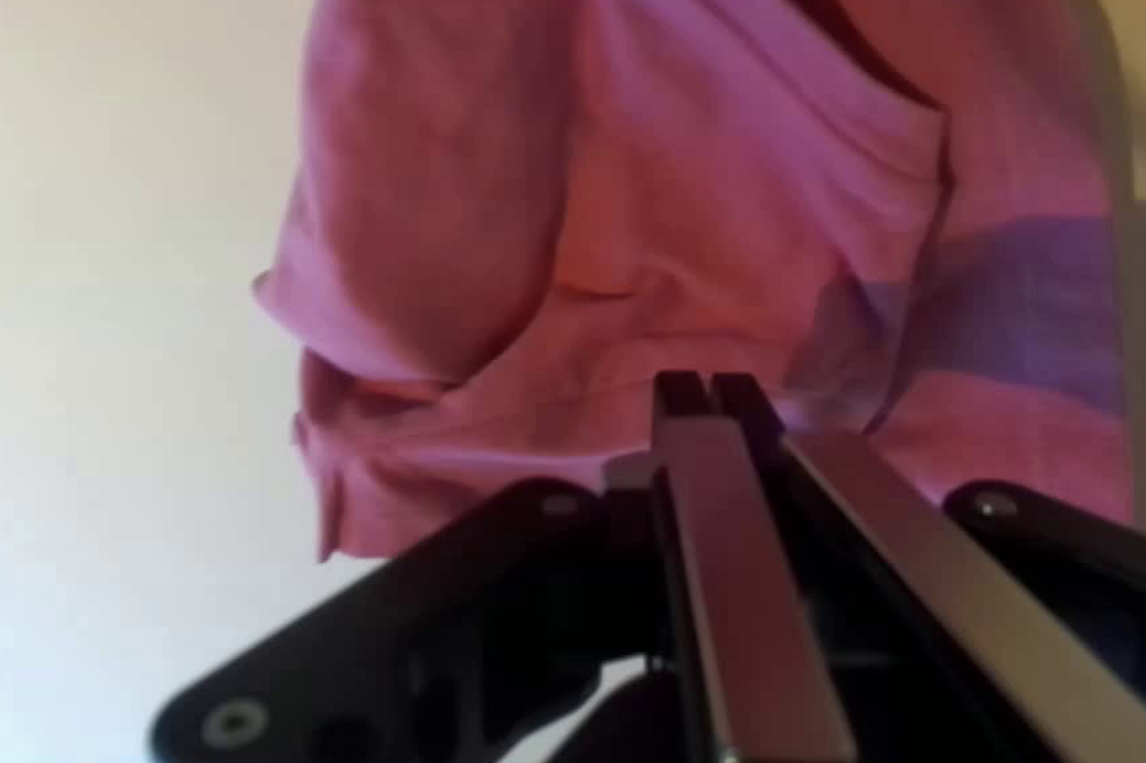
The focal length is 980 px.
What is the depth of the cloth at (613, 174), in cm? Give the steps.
True span ≈ 15.7 cm
Edge pixels: (294, 190), (1099, 150)
Span in pixels = √((1099 - 294)² + (190 - 150)²) = 806 px
Depth = focal length × true span / span in pixels = 980 × 15.7 / 806 = 19.1 cm
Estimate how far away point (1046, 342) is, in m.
0.192
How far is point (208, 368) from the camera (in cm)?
32.1
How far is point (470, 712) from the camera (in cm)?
10.0
